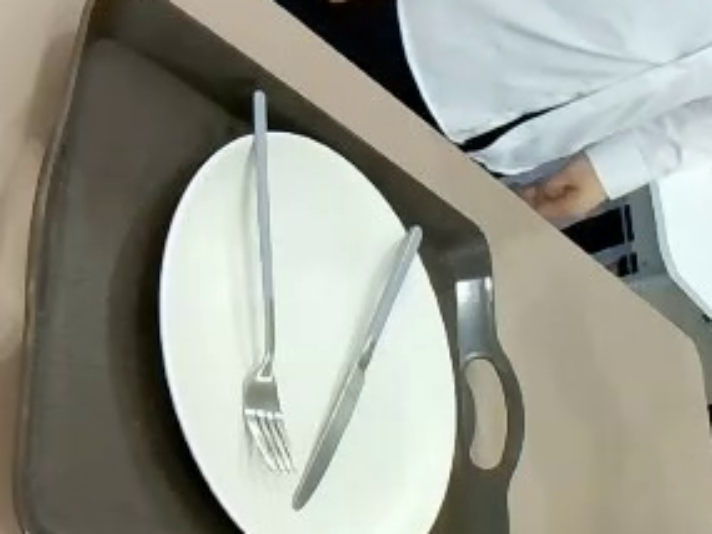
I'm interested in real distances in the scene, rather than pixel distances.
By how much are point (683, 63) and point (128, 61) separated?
19.96 inches

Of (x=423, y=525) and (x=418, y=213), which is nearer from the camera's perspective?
(x=423, y=525)

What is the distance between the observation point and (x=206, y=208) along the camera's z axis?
45.7 centimetres

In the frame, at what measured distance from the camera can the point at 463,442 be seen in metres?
0.635

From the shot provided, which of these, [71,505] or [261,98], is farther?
[261,98]

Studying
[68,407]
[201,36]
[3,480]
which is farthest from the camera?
[201,36]

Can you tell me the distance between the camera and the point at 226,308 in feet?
1.511

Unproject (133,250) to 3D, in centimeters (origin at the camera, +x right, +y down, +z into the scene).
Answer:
(-10.8, -0.8, 43.3)

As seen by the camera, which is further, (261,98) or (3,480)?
(261,98)

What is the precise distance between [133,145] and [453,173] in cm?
34.2

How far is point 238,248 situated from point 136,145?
0.076 metres

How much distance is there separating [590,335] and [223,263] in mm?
538

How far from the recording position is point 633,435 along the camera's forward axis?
0.945 m

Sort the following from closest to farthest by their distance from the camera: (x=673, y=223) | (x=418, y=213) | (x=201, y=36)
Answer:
(x=201, y=36), (x=418, y=213), (x=673, y=223)

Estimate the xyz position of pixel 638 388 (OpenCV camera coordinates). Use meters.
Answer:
(0.320, 0.138, 0.994)

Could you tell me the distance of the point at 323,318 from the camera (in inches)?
20.49

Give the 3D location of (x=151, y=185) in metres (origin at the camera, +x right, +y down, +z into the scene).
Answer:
(-0.104, -0.041, 0.453)

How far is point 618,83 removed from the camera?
79.1cm

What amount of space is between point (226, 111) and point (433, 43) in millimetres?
340

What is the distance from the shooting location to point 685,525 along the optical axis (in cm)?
102.0

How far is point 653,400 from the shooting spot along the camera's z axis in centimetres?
102.8

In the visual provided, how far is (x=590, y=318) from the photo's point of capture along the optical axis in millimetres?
914

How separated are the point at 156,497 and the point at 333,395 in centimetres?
14.1
